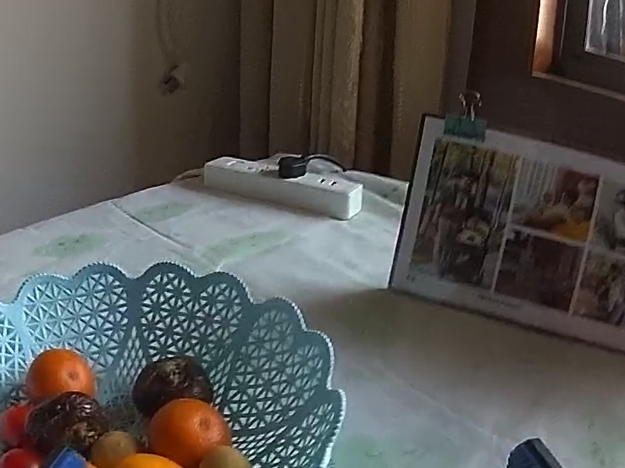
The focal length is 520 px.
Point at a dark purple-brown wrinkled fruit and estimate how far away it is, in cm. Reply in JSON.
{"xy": [168, 380], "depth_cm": 25.7}
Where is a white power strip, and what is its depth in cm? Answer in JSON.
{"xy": [323, 192], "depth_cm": 53.9}
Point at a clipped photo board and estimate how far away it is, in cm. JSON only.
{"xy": [554, 239], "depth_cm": 35.7}
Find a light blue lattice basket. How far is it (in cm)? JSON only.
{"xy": [267, 365], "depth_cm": 27.4}
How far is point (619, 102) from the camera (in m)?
0.625
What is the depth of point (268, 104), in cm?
88.5
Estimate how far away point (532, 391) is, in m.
0.309
